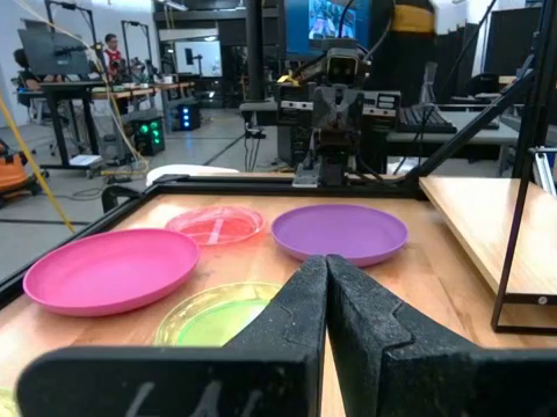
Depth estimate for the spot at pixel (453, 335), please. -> roughly 6.2 cm
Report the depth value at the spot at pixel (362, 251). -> roughly 51.5 cm
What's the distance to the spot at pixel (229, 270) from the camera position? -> roughly 48.4 cm
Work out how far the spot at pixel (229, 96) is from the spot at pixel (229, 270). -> roughly 501.0 cm
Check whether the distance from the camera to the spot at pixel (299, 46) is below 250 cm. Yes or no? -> yes
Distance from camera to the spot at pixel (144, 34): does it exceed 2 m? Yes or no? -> yes
